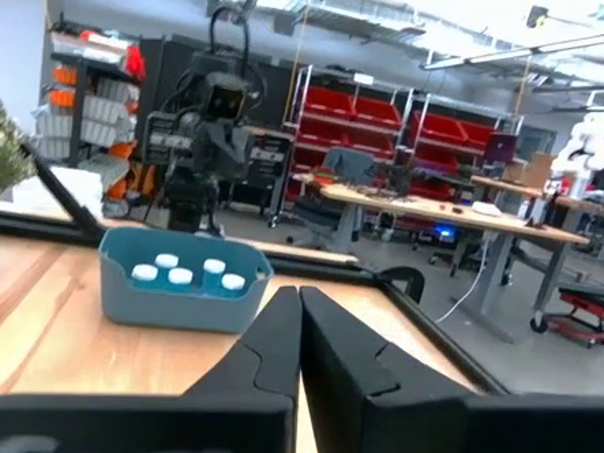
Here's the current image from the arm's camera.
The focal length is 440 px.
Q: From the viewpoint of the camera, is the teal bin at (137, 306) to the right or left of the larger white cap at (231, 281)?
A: left
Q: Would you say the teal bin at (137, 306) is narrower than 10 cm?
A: No.
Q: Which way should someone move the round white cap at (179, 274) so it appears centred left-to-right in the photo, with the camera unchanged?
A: right
